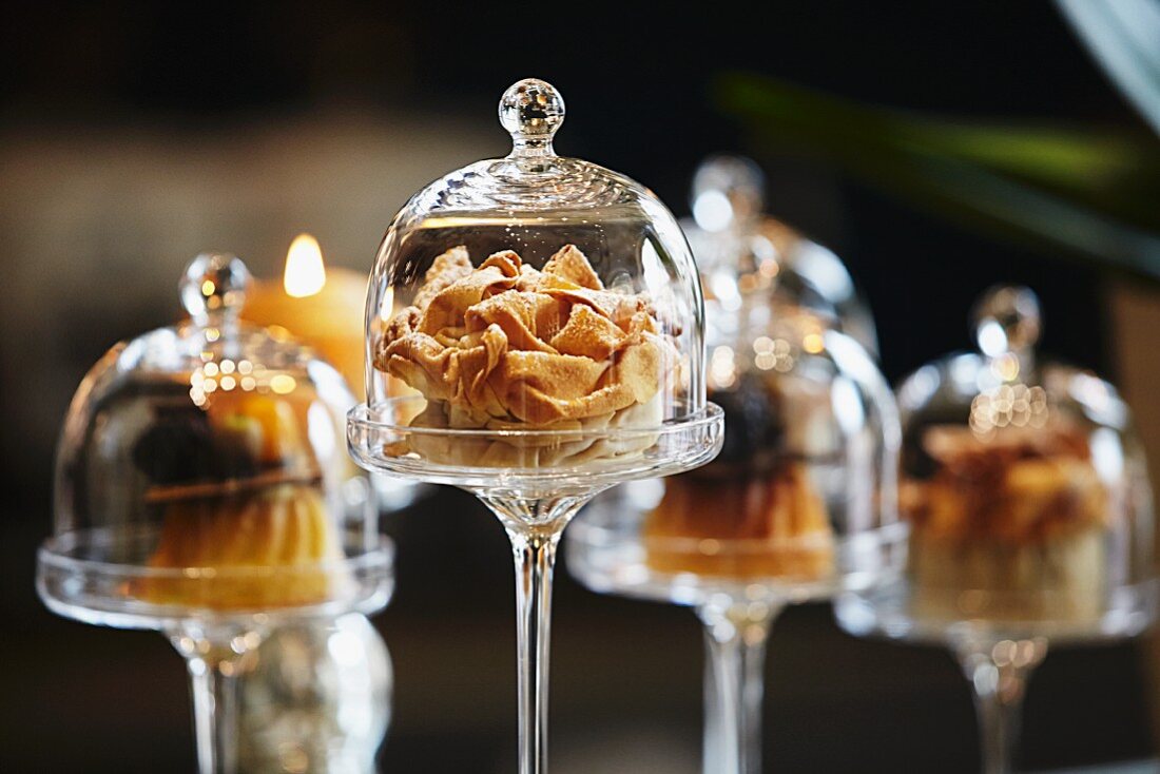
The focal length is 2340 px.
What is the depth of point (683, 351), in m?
0.68
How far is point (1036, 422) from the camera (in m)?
0.95
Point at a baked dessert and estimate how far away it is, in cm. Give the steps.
Location: (526, 359)
Opposite edges: (375, 345), (671, 370)
Apparent span = √((671 - 375)² + (370 - 345)²) = 297 px
Actual span ≈ 8.2 cm
Depth = focal length × actual span / apparent span = 2340 × 8.2 / 297 = 64.6 cm
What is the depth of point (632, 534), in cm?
90.2
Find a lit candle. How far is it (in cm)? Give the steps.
Location: (315, 308)
Opposite edges: (286, 265), (363, 386)
Apparent span = √((363 - 286)² + (386 - 265)²) = 143 px
Actual span ≈ 5.7 cm
Depth = focal length × actual span / apparent span = 2340 × 5.7 / 143 = 93.3 cm
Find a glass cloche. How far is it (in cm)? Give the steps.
Location: (533, 305)
Opposite edges: (452, 462), (605, 170)
Apparent span = √((605 - 452)² + (462 - 170)²) = 330 px
Actual span ≈ 9.4 cm
Depth = focal length × actual span / apparent span = 2340 × 9.4 / 330 = 66.7 cm
